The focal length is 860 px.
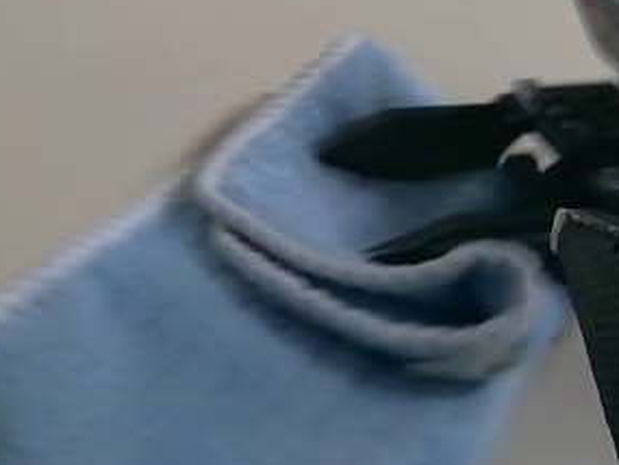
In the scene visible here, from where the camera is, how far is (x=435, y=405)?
0.230 metres

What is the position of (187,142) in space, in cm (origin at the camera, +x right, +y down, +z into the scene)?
(-4.4, -3.2, 30.4)

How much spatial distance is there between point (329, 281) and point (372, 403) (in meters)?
0.036

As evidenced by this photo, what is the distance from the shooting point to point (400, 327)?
233mm

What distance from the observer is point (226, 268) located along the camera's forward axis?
24.4 cm

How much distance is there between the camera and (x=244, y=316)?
23.1 cm

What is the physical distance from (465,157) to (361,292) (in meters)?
0.084

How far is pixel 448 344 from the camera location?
8.95 inches

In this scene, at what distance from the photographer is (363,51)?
0.334 metres

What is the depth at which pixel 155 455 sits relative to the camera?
0.186 m

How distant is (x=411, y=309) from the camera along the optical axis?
243 mm

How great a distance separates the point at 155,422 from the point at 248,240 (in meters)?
0.073

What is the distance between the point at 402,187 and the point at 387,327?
0.084 m

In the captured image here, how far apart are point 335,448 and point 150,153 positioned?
12.8 centimetres

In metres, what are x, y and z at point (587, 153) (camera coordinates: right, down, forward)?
(0.083, -0.025, 0.274)

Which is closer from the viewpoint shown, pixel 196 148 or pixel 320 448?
pixel 320 448

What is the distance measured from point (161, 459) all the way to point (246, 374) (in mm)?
36

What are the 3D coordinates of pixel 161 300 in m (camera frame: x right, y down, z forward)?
(-0.039, 0.018, 0.225)

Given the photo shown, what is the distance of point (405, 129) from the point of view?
304 mm
